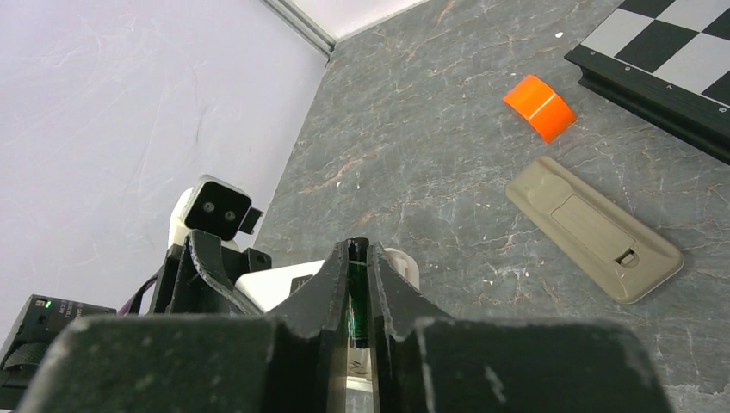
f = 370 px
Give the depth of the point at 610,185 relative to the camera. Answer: 28.5 cm
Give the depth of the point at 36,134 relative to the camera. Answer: 52.5 cm
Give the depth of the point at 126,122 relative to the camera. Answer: 59.5 cm
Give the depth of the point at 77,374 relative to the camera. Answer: 3.1 cm
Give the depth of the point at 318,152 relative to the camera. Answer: 62.6 cm
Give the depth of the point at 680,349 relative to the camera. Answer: 22.1 cm
